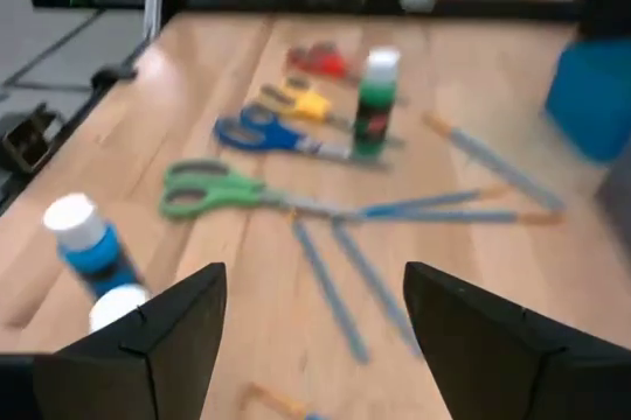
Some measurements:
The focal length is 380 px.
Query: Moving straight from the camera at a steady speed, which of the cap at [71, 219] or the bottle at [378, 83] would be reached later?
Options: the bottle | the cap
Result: the bottle
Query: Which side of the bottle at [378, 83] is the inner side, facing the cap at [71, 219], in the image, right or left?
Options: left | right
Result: left
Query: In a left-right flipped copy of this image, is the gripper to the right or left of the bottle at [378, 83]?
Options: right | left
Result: right
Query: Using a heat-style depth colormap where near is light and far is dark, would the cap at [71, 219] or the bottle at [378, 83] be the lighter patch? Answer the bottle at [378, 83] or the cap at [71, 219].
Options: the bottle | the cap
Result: the cap
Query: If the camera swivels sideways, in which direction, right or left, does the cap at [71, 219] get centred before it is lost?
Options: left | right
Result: left
